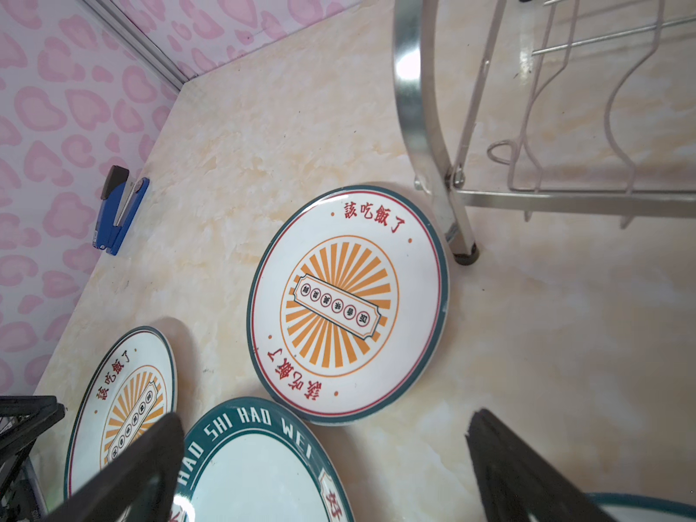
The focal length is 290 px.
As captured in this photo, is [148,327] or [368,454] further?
[148,327]

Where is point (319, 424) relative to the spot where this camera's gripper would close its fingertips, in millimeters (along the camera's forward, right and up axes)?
(105, -11, -54)

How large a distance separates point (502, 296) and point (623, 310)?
0.055 meters

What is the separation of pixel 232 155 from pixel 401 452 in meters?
0.404

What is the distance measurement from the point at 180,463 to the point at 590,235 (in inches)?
9.08

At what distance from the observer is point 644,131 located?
7.55 inches

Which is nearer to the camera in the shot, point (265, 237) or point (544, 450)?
point (544, 450)

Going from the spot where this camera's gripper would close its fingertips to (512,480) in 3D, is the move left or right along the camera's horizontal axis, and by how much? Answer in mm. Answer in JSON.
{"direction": "right", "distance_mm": 47}

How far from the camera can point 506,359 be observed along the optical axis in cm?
18.2

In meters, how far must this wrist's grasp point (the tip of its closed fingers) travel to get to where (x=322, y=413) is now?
0.120

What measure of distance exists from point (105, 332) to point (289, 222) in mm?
377

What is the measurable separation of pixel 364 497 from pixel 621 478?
132 millimetres

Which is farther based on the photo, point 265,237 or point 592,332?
point 265,237

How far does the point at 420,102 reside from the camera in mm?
111

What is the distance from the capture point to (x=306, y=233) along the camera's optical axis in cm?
28.0

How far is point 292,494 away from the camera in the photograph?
0.203m

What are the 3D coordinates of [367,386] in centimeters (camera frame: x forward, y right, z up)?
(20.2, 1.2, -8.0)

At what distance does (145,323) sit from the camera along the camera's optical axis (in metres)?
0.378

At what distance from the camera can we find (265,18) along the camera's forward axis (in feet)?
1.601

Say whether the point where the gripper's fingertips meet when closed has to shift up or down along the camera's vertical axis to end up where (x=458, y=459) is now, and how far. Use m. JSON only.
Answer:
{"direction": "down", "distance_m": 0.056}

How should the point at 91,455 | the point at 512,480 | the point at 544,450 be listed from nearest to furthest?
the point at 512,480 → the point at 544,450 → the point at 91,455

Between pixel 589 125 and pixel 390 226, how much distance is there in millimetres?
141

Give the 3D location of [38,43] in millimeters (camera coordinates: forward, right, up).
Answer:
(486, -565, 373)

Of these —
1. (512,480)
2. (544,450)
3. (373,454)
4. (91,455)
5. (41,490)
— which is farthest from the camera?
(41,490)

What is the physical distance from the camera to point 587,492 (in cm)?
14.9

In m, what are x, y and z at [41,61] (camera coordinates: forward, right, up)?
(0.493, -0.567, 0.347)

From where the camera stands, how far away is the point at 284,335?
0.837ft
